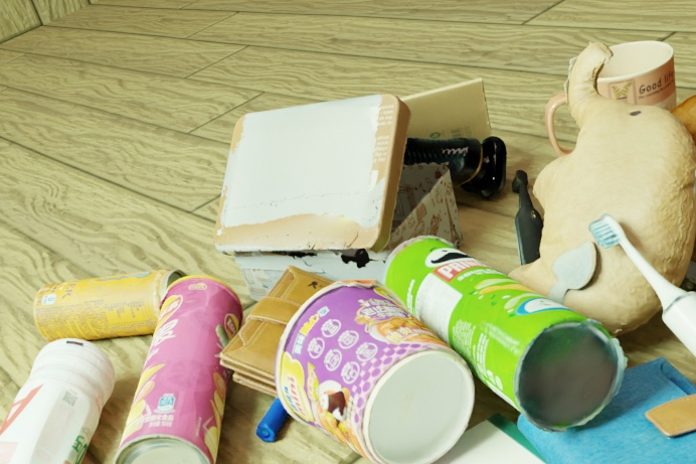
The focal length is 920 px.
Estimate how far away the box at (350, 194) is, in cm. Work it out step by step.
Edge pixels: (224, 176), (487, 135)
Actual size across the line of sight ~ 23.1 cm
Size in the image = sqrt((487 - 224)**2 + (176 - 135)**2) = 266 px
Depth = focal length * actual size / size in the image = 920 * 23.1 / 266 = 79.9 cm
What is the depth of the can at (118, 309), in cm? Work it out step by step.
Edge pixels: (35, 295), (184, 275)
Actual size across the line of sight ~ 14.1 cm
Size in the image = sqrt((184 - 35)**2 + (295 - 275)**2) = 150 px
Depth = focal length * actual size / size in the image = 920 * 14.1 / 150 = 86.5 cm
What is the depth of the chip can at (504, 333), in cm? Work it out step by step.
Edge pixels: (402, 243), (607, 406)
Actual size across the line of sight ~ 17.8 cm
Size in the image = sqrt((607 - 402)**2 + (406 - 243)**2) = 262 px
Depth = focal length * actual size / size in the image = 920 * 17.8 / 262 = 62.5 cm
